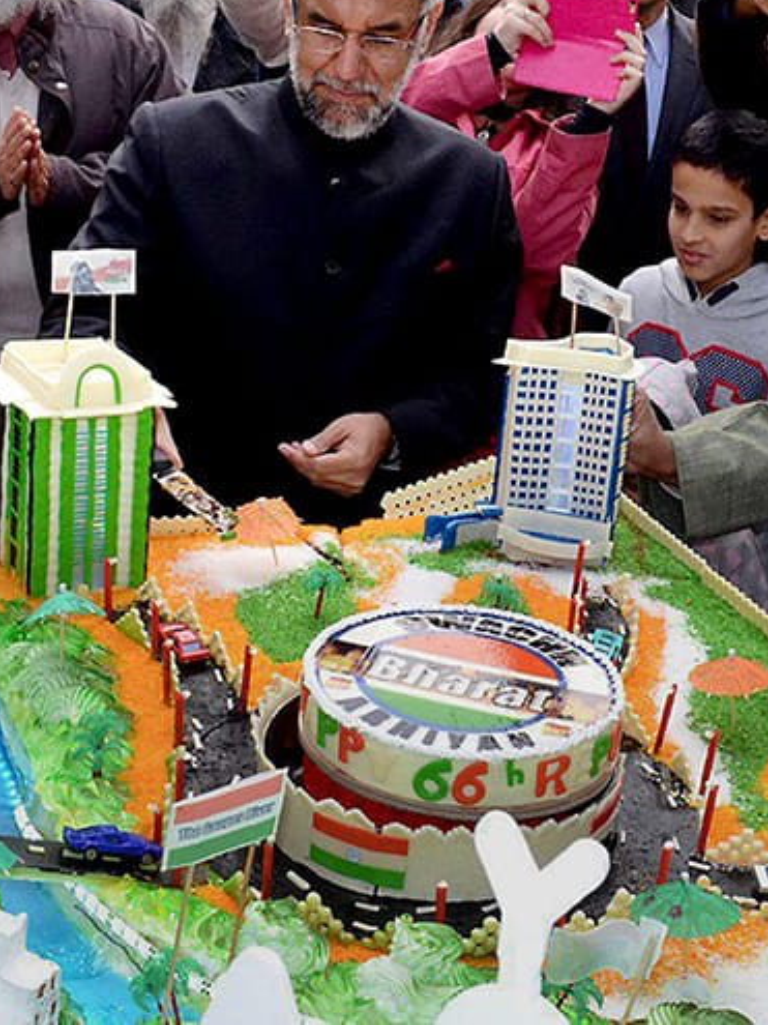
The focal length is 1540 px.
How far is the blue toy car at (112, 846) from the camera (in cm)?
176.3
